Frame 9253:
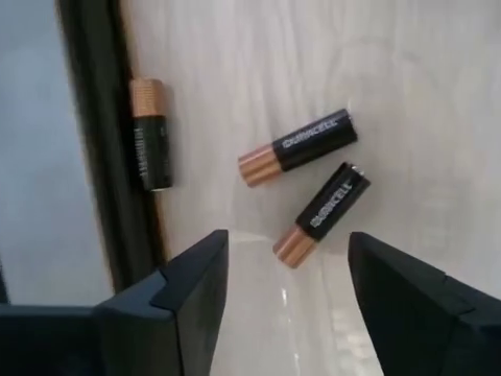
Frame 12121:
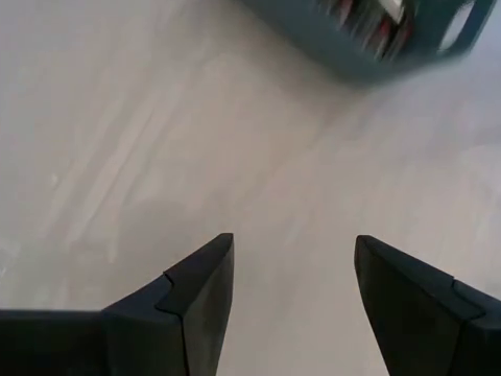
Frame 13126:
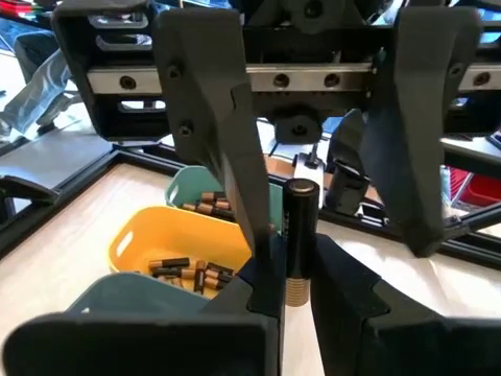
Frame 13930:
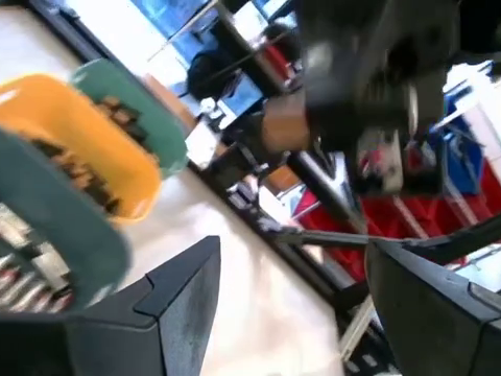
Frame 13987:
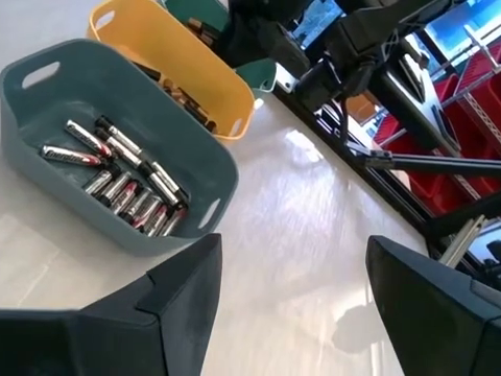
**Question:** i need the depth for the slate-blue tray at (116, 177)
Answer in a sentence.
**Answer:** In this image, the depth of the slate-blue tray at (116, 177) is roughly 10.3 in.

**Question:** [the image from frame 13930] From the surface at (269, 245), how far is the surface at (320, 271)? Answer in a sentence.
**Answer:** The direct distance between the surface at (269, 245) and the surface at (320, 271) works out to 5.7 in.

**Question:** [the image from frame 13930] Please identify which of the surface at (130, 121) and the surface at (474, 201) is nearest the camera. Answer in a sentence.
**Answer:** Between the surface at (130, 121) and the surface at (474, 201), the one more in the foreground is the surface at (130, 121).

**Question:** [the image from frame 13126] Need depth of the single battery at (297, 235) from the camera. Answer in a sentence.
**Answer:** The camera is separated from the single battery at (297, 235) by 3.7 in.

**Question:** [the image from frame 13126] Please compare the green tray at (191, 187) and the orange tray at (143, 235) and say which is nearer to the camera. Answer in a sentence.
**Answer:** Of the green tray at (191, 187) and the orange tray at (143, 235), the one in front from the camera's view is the orange tray.

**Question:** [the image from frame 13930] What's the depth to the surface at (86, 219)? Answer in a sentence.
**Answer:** The surface at (86, 219) appears at a camera distance of 11.0 in.

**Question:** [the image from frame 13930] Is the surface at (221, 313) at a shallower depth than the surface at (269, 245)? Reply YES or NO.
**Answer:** YES.

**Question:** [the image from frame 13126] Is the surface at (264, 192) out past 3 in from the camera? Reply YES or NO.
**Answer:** YES.

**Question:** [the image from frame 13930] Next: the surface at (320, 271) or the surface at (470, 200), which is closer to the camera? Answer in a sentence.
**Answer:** Between the surface at (470, 200) and the surface at (320, 271), the nearer to the camera turns out to be the surface at (320, 271).

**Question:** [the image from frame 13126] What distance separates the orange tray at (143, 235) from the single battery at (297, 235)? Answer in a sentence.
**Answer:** The distance separating the orange tray at (143, 235) and the single battery at (297, 235) is roughly 11.9 in.

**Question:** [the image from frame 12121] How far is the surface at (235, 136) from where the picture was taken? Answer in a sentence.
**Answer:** The camera depth at the surface at (235, 136) is 7.6 in.

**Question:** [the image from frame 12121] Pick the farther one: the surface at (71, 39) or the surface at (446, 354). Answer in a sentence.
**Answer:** Depth comparison of the surface at (71, 39) and the surface at (446, 354): the farther is the surface at (71, 39).

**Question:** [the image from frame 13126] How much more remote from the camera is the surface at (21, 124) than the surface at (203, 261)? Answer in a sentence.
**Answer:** The offset in depth of the surface at (21, 124) relative to the surface at (203, 261) is 65.7 in.

